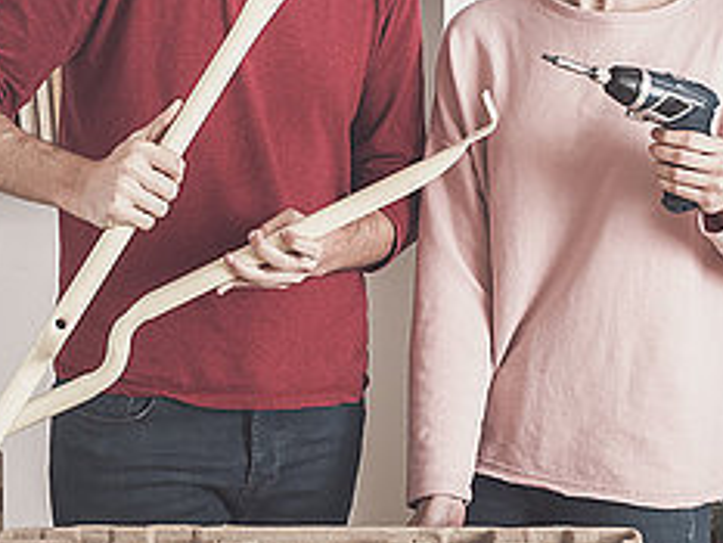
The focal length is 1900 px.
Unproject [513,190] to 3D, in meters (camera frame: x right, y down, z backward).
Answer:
(0.17, -0.09, -2.10)

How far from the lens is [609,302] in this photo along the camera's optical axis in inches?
80.8

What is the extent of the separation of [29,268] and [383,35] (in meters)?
2.00

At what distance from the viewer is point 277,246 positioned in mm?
1969

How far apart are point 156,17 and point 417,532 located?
73 centimetres

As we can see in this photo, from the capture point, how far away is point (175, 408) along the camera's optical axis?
2.21 metres

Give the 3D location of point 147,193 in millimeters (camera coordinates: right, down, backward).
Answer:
(-214, -77, -1888)

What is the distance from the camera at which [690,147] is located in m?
1.91

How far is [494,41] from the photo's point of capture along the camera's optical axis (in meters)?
2.13

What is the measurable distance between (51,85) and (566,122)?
1983 millimetres

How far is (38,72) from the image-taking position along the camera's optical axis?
2.22m

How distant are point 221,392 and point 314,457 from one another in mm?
146

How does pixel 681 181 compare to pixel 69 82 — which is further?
pixel 69 82

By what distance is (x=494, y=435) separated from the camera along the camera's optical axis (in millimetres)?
2133

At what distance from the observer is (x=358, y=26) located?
2.28 meters

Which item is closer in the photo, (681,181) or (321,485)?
(681,181)

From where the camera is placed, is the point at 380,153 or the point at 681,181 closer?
the point at 681,181

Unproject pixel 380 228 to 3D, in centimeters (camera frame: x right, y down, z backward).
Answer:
(2, -5, -222)

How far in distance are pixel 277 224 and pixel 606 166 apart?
14.5 inches

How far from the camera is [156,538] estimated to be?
71.4 inches

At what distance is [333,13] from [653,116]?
510mm
